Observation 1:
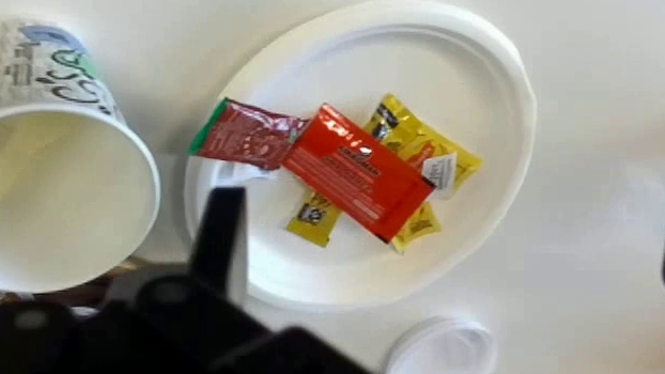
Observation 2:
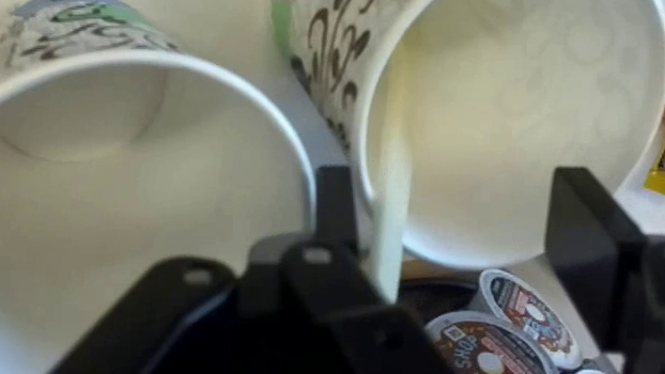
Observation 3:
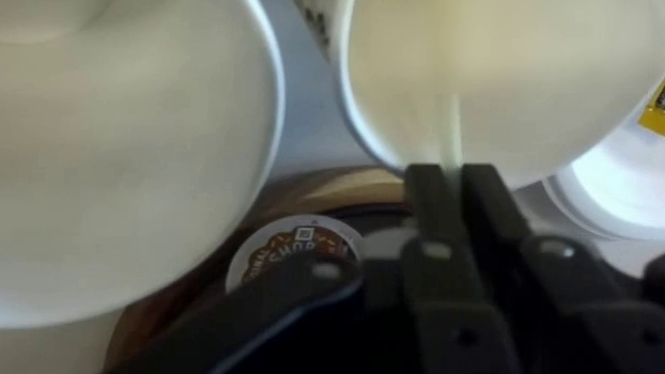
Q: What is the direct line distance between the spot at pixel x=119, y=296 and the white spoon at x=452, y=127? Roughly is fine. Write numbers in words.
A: nine centimetres
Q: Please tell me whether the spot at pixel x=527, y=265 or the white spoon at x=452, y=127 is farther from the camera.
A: the white spoon at x=452, y=127
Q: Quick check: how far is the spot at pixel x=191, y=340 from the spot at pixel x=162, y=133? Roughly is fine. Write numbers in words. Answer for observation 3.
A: nine centimetres
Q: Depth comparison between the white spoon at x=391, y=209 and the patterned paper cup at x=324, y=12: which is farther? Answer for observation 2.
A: the patterned paper cup
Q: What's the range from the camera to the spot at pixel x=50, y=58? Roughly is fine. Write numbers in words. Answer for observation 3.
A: twenty-three centimetres
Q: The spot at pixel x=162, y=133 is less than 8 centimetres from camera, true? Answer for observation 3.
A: no
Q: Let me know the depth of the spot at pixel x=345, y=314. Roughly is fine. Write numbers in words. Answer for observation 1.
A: fifty-six centimetres
